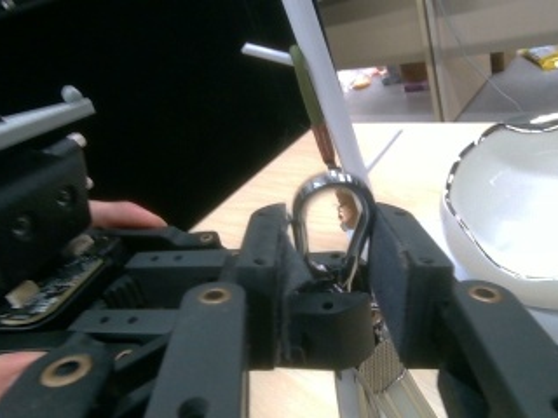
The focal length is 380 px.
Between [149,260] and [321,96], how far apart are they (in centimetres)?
20.7

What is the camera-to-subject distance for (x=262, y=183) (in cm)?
57.8

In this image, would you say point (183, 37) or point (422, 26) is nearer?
point (183, 37)

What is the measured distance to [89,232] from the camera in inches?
6.47

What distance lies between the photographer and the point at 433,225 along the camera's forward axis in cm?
35.2

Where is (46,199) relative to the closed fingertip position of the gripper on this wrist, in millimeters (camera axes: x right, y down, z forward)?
(-91, -12, 17)

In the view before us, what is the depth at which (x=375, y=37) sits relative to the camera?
5.537 ft

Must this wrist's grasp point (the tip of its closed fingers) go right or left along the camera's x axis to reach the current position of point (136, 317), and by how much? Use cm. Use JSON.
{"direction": "left", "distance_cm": 5.7}

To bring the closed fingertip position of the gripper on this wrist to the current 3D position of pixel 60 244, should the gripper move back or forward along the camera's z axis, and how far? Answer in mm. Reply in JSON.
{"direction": "forward", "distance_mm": 26}

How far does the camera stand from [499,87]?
1.874 metres

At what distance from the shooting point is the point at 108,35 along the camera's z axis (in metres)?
0.974

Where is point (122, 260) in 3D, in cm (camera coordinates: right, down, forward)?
(-6.2, 2.1, 15.4)

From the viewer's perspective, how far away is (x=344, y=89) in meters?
2.579

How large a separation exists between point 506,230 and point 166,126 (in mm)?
955

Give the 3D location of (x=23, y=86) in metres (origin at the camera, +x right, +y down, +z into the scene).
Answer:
(-0.600, -0.289, 0.908)

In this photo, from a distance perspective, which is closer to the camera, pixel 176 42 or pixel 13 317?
pixel 13 317

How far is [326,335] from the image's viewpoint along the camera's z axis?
86 millimetres

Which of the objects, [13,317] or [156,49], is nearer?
[13,317]

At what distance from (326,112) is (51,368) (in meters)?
0.284

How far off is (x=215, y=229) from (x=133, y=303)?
37.2 cm

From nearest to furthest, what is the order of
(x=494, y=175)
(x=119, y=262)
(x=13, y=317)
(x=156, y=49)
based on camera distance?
1. (x=13, y=317)
2. (x=119, y=262)
3. (x=494, y=175)
4. (x=156, y=49)

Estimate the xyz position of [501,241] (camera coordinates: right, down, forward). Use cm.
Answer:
(16.5, 2.4, 27.4)

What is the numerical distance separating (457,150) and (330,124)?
0.232m

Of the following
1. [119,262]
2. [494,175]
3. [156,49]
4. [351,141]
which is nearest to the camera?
[119,262]

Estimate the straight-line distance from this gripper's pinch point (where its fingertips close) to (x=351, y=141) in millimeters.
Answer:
226

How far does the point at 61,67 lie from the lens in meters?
0.935

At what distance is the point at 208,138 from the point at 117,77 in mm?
286
